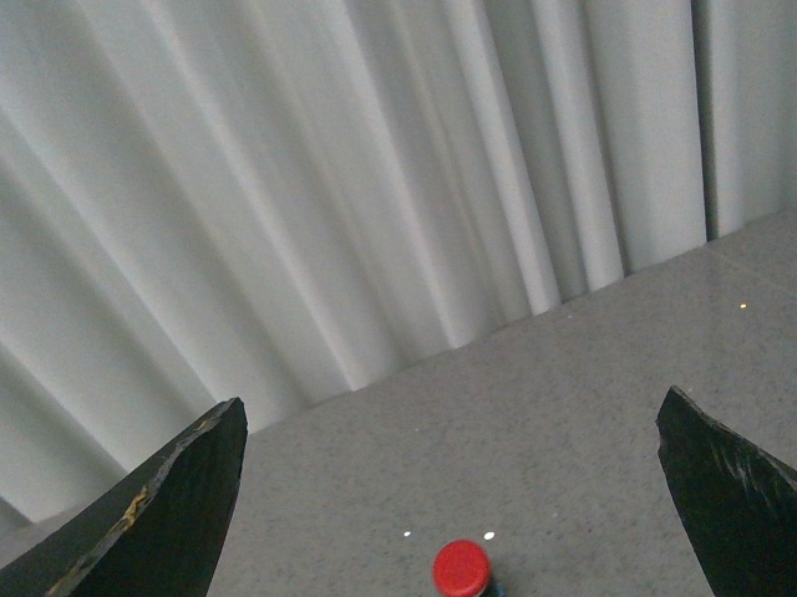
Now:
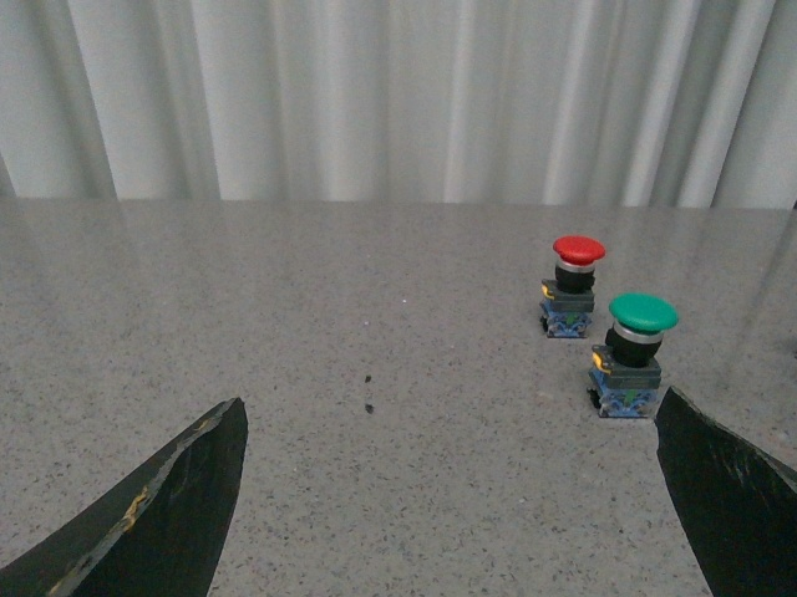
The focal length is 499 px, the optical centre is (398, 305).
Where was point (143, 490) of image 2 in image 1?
on the gripper
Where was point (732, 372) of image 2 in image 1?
out of view
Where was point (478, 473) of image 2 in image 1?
out of view
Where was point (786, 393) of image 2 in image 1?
out of view
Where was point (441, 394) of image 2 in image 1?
out of view
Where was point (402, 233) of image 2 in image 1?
[311, 476]
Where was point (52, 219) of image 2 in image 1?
out of view
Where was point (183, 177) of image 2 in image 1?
[84, 469]
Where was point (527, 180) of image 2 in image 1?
[424, 336]
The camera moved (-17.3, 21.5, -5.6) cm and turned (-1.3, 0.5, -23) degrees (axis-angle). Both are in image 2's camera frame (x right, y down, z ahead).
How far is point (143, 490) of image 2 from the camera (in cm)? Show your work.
In image 1: it moves with the camera, so can't triangulate
Depth by eye ≈ 7.1 cm
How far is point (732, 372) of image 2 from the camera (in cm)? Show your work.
In image 1: out of view, so can't triangulate
Depth by eye ≈ 36.7 cm
